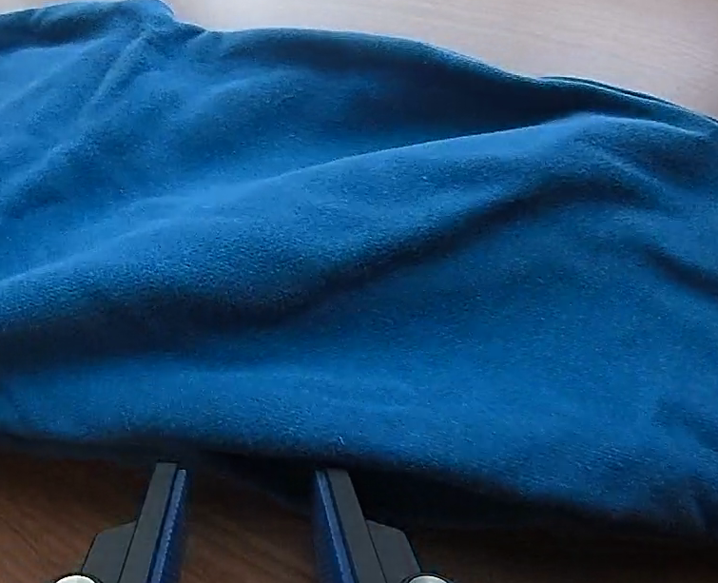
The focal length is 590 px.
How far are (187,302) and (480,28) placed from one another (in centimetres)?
18.7

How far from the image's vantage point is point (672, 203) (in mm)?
148

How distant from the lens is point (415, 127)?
0.18 m

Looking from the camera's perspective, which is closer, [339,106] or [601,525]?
[601,525]

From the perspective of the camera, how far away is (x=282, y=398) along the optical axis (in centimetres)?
11.9

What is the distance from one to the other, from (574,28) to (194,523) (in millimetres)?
248

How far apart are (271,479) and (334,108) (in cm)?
11.6

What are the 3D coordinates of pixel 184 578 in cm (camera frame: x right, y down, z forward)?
(-3.8, 6.6, 11.8)

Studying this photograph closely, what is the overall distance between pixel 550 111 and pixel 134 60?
0.475 ft

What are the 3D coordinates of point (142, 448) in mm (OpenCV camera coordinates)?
(-47, 35, 120)

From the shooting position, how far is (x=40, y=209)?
16.1 centimetres

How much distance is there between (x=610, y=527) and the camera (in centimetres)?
11.0

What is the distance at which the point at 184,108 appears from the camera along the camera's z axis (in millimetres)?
182

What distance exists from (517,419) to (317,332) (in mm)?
49

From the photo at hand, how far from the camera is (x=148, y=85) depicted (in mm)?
186

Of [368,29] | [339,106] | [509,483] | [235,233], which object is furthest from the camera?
[368,29]

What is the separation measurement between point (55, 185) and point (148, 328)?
7.2 cm

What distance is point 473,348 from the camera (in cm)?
13.1

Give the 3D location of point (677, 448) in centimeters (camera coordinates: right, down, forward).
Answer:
(7.1, 3.2, 11.1)

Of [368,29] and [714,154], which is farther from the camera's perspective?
[368,29]

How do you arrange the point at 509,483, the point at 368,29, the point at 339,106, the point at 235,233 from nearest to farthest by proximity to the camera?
the point at 509,483
the point at 235,233
the point at 339,106
the point at 368,29

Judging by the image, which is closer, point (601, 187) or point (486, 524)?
point (486, 524)

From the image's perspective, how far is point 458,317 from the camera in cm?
13.4
